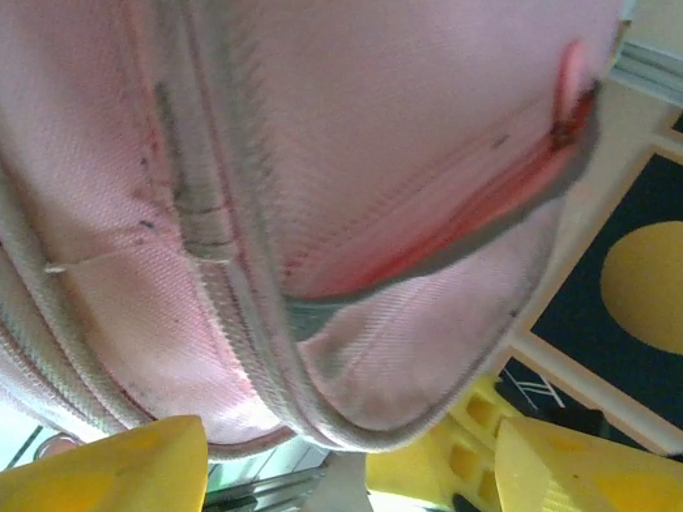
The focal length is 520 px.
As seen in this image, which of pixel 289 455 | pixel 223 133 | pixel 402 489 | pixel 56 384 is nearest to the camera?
pixel 223 133

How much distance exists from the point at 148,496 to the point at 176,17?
0.202ft

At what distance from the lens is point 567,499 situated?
6.6 centimetres

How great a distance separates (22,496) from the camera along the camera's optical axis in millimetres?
64

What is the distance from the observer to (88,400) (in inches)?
3.91

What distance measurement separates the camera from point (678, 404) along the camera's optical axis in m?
0.639

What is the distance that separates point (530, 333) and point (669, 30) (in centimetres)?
44.2

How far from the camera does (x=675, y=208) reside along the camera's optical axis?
69.5 cm

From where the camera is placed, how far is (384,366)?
0.114 metres

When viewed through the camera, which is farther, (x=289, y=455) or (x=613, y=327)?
(x=613, y=327)

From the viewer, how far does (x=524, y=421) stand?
86 mm

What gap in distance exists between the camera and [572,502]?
6.5 centimetres

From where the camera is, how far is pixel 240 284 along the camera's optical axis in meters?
0.079

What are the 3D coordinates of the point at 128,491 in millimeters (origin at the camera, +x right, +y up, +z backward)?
(-27, -30, -65)

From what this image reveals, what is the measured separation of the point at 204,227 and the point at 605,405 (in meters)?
0.713

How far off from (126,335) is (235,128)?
0.050 m

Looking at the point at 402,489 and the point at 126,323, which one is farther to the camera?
the point at 402,489

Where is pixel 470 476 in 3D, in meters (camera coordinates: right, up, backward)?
(0.041, -0.069, -0.163)

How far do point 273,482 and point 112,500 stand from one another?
0.539 metres

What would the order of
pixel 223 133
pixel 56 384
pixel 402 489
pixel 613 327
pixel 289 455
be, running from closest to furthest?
pixel 223 133
pixel 56 384
pixel 402 489
pixel 289 455
pixel 613 327

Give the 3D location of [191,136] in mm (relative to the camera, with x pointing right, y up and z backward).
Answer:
(-20, 16, -70)

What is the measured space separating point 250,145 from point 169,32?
19 millimetres
